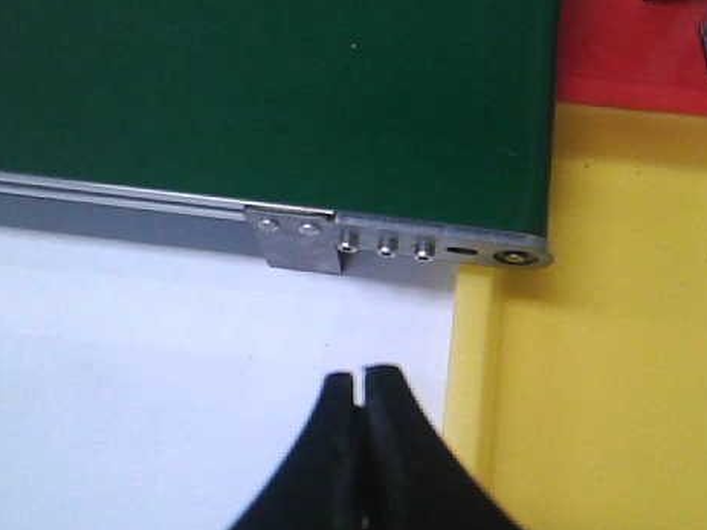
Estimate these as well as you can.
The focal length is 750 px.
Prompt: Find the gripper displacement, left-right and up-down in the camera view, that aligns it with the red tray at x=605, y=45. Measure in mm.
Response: 117 to the right and 23 up

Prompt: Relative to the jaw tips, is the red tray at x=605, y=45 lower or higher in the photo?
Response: Higher

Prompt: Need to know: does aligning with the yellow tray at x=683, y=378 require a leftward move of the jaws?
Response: No

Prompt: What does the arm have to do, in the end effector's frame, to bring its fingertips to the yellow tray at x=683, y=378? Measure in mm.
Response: 131 to the right, 99 down and 174 forward

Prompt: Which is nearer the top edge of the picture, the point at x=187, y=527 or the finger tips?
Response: The finger tips

